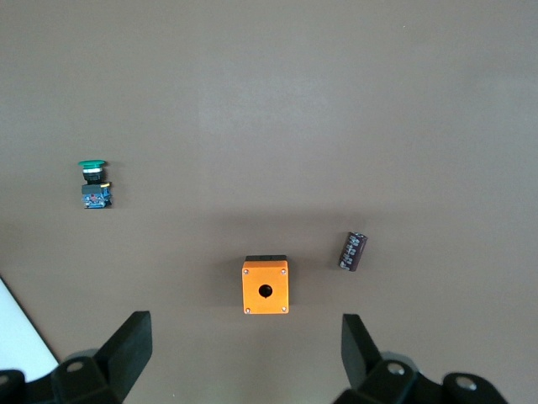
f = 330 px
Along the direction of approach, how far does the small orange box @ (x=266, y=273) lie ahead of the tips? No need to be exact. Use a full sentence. The axial distance from the jaws to the small orange box is 13 in.
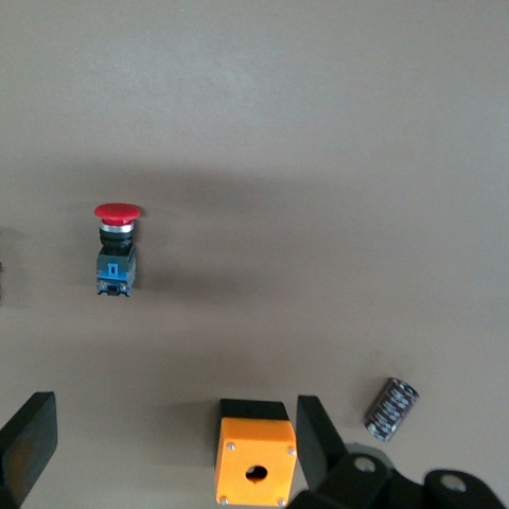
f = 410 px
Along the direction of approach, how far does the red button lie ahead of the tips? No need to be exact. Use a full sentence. The axial distance from the jaws to the red button is 7 in.
